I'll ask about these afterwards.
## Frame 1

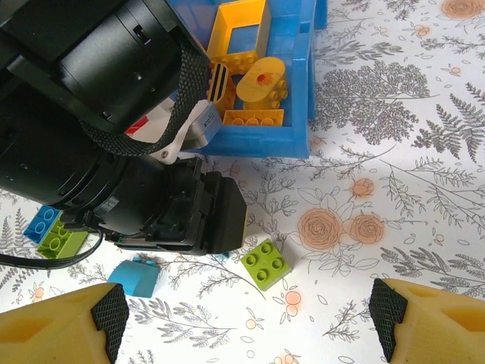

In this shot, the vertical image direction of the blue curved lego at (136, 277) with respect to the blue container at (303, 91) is down.
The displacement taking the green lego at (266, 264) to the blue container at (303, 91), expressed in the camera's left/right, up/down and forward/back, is 27 mm right, 139 mm up and 25 mm back.
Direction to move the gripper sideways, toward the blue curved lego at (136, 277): left.
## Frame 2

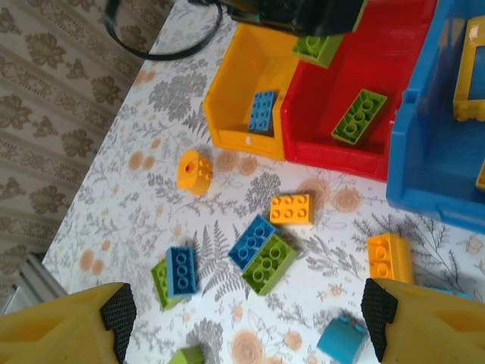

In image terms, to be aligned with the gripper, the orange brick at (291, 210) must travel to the left.
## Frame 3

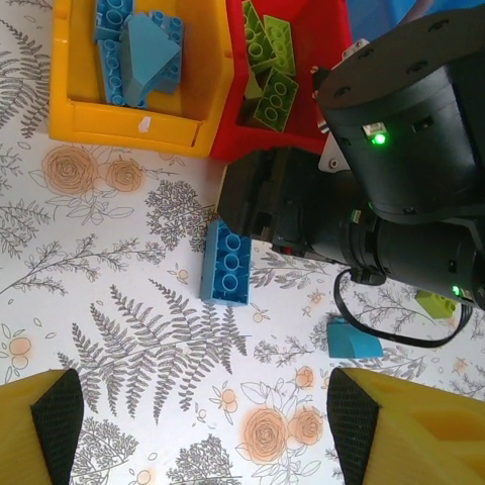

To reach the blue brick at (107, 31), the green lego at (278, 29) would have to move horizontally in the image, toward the left.
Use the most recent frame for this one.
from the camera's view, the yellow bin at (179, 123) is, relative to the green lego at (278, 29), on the left.
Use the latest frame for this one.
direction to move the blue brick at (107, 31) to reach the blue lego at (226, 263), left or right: right
